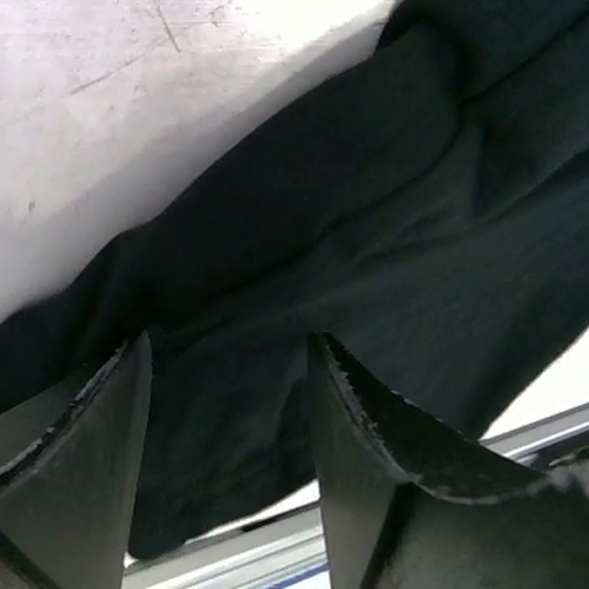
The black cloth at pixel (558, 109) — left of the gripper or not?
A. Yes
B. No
B.
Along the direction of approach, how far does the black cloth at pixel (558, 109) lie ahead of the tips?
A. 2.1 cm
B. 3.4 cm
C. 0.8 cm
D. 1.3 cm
B.
